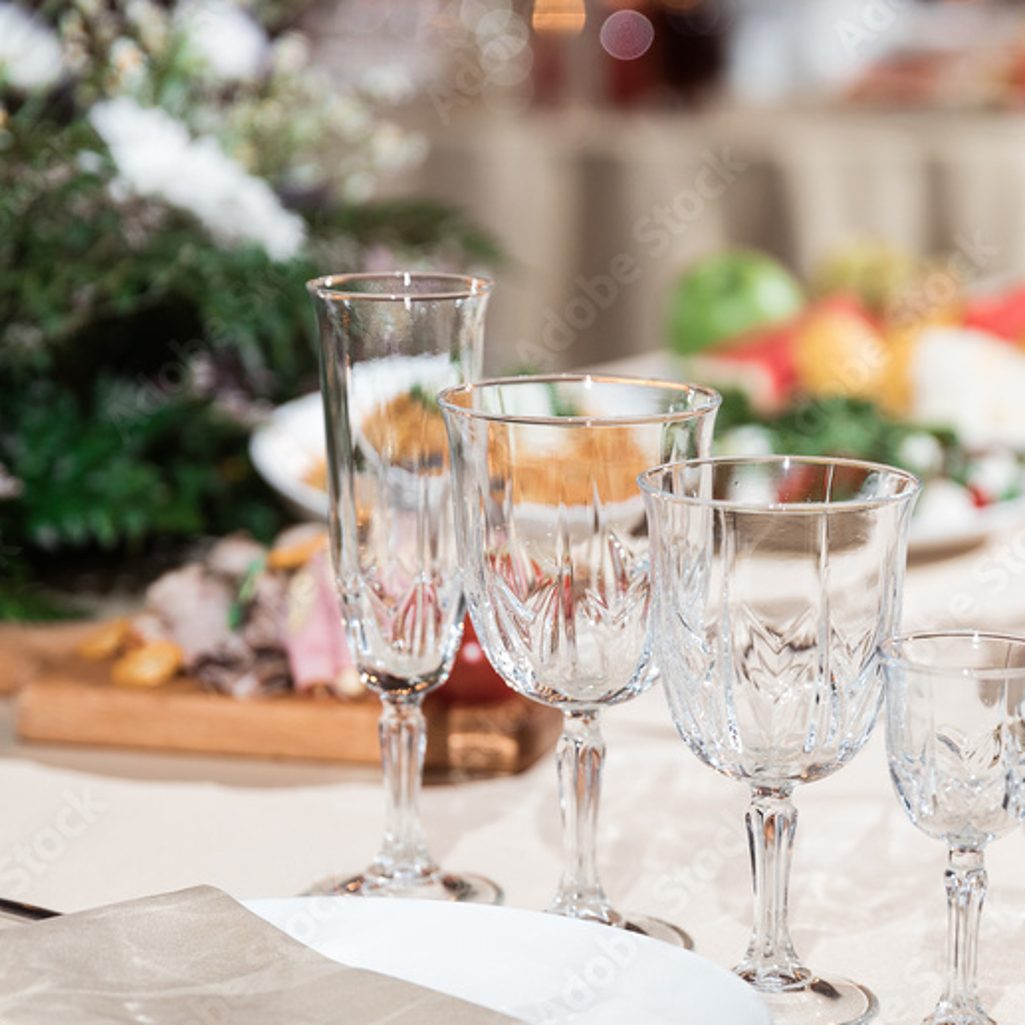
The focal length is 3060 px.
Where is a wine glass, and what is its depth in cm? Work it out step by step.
Location: (397, 528)
Opposite edges: (391, 272), (415, 897)
Size in the image = sqrt((415 - 391)**2 + (897 - 272)**2) = 625 px
Actual size ~ 21.9 cm
Distance from the camera = focal length * actual size / size in the image = 3060 * 21.9 / 625 = 107.2 cm
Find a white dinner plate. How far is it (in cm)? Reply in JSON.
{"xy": [363, 940], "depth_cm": 97.7}
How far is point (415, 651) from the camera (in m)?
1.078
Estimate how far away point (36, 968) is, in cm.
90.9
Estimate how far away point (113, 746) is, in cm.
126.7
